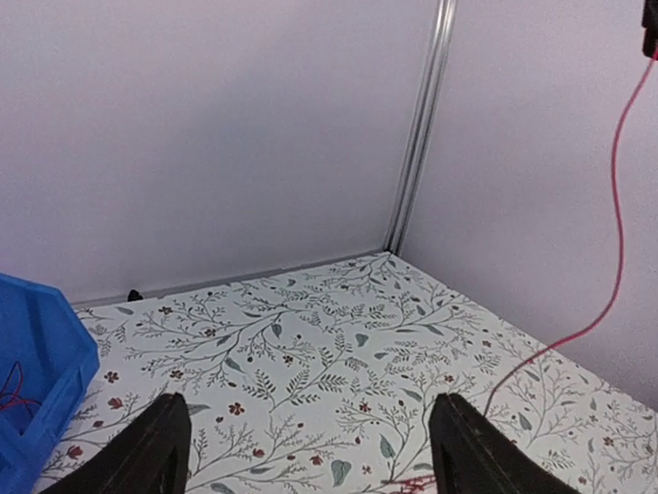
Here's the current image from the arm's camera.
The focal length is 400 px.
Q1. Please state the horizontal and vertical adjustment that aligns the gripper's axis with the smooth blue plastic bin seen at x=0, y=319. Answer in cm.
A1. 33 centimetres to the left, 15 centimetres down

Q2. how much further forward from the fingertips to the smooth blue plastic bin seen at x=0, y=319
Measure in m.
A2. 0.18 metres

